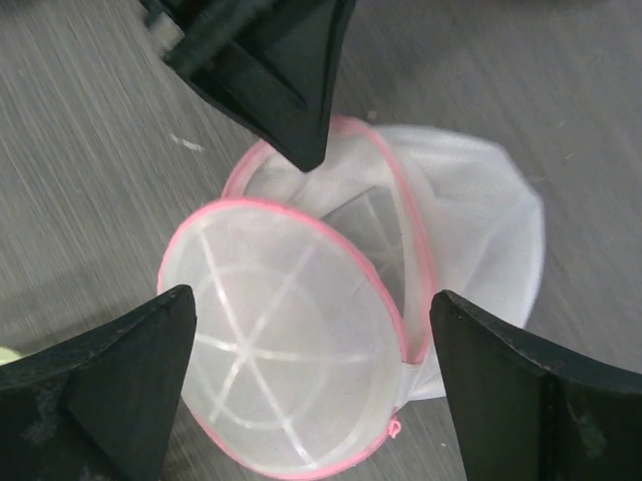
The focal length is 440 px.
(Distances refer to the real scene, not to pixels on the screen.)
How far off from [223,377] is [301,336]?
0.051m

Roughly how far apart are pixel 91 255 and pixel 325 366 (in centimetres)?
17.7

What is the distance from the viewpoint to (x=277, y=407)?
229mm

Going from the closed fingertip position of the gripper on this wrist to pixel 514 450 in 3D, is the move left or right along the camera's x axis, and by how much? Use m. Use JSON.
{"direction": "right", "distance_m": 0.042}

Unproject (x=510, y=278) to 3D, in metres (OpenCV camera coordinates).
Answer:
(0.104, 0.021, 0.238)

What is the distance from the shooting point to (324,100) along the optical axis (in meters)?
0.184

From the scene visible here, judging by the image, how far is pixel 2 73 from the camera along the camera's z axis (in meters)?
0.297

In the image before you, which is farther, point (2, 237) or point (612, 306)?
point (2, 237)

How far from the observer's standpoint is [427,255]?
220 millimetres

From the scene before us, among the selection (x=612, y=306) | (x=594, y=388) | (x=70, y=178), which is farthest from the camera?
(x=70, y=178)

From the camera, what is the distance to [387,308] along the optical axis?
0.726 feet

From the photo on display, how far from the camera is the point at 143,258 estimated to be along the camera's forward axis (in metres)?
0.286

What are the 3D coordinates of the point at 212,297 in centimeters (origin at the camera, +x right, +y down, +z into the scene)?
(-5.8, 3.0, 23.2)

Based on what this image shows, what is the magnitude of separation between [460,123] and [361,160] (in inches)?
3.52

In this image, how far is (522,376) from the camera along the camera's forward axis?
8.3 cm

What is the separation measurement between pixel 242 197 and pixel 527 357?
174mm

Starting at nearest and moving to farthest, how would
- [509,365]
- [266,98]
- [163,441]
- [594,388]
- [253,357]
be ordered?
[594,388], [509,365], [163,441], [266,98], [253,357]

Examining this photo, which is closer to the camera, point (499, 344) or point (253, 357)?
point (499, 344)

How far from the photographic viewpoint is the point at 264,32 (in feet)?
0.529

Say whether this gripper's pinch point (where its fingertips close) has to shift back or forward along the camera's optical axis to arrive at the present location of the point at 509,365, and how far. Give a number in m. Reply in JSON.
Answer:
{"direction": "back", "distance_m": 0.060}

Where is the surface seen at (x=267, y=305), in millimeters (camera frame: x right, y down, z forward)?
(-28, 34, 226)

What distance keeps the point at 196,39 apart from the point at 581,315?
266mm

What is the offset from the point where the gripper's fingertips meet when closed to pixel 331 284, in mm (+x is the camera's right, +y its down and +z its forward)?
(8, 2, 73)

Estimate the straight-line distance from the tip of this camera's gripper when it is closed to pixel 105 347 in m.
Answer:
0.072

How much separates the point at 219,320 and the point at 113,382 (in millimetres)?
141

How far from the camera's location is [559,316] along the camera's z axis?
0.271 metres

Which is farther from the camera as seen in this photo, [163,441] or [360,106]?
[360,106]
